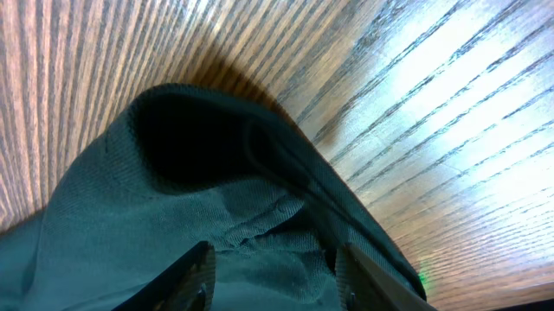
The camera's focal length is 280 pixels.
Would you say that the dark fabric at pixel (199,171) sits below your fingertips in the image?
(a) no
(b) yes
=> (a)
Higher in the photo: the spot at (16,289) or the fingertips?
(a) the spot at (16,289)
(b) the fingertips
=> (b)
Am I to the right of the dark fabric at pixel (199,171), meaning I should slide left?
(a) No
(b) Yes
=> (b)
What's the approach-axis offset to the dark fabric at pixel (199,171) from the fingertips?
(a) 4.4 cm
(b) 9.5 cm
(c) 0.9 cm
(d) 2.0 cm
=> (d)
